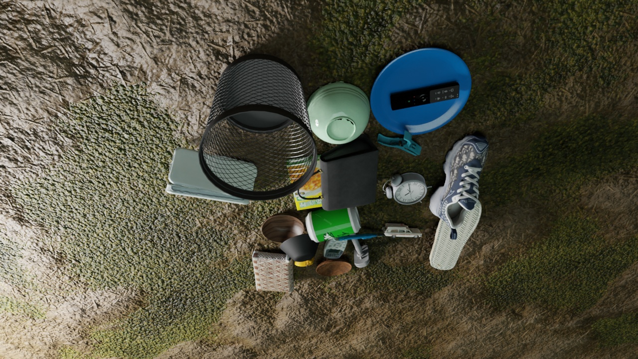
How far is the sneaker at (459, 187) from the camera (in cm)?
116.1
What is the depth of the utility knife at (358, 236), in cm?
132.3
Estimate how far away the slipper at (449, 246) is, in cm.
134.7
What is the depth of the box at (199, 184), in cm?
115.3
